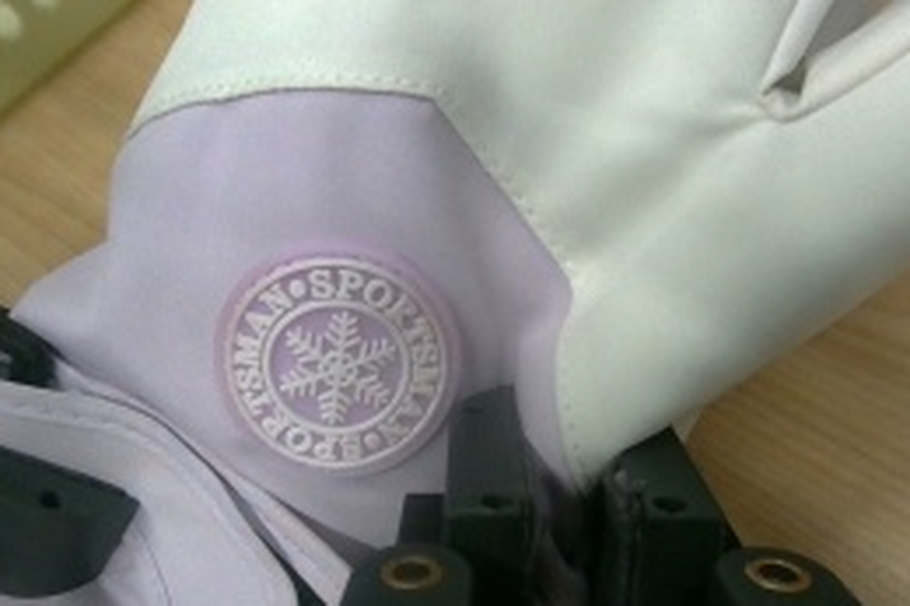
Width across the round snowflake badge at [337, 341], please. Approx. 0.026 metres.
